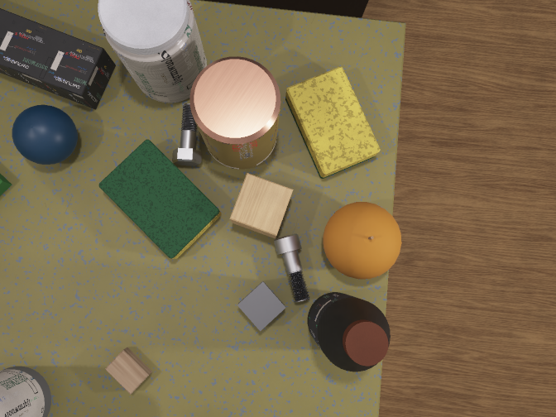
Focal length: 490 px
Given the cube at pixel (261, 205) and the point at (548, 160), return the one farther from the camera. -> point at (548, 160)
What's the camera's distance to the point at (131, 367)? Use cm. -> 45.6
Tell me the distance from the camera to the point at (12, 409). Use cm. -> 39.8
